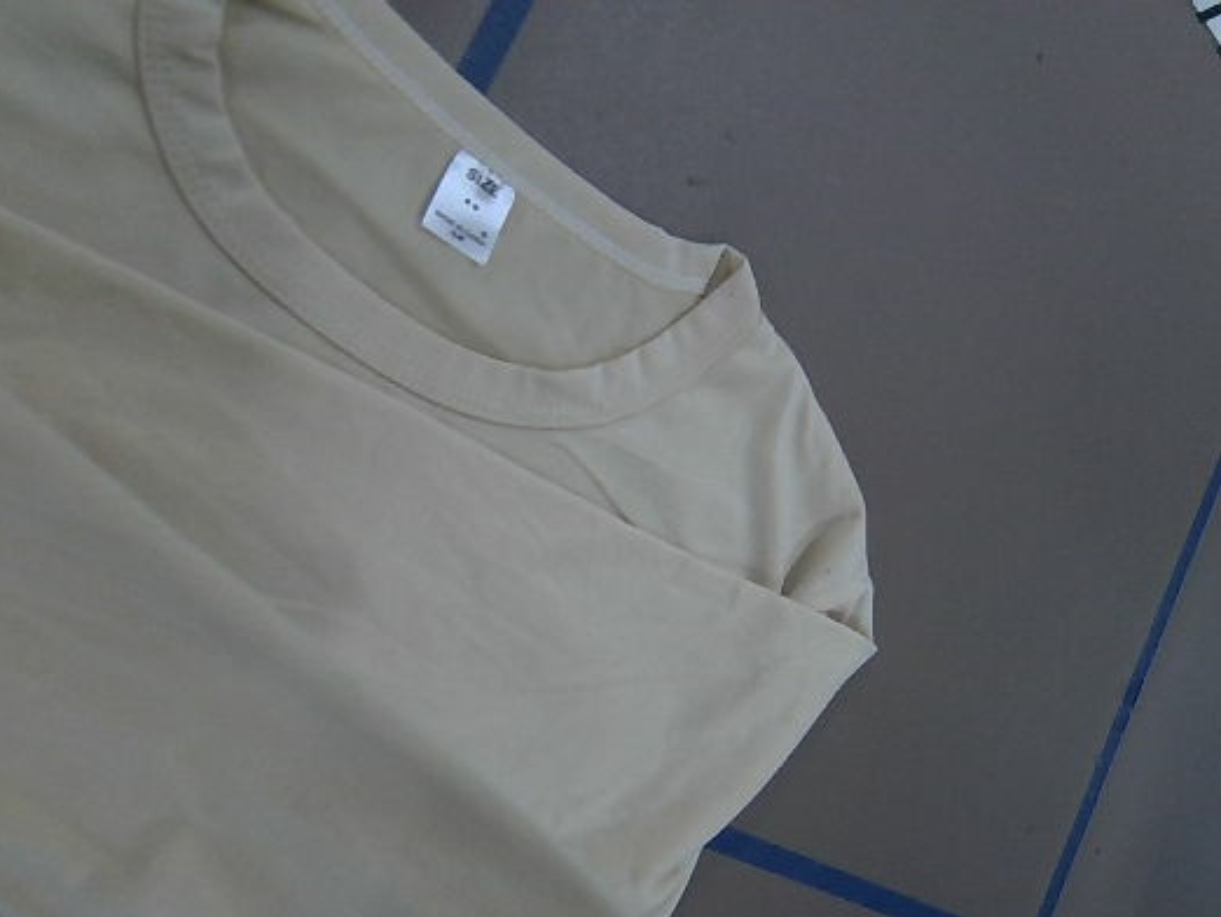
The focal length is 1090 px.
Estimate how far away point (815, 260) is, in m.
0.377
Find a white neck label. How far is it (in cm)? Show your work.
Location: (468, 204)
Opposite edges: (451, 244), (489, 169)
Apparent size = √((489 − 451)² + (244 − 169)²) = 84 px
Physical size ≈ 2.5 cm
Depth = focal length × physical size ÷ apparent size = 1090 × 2.5 ÷ 84 = 32.4 cm
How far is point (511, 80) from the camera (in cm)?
30.7
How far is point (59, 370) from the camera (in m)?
0.251
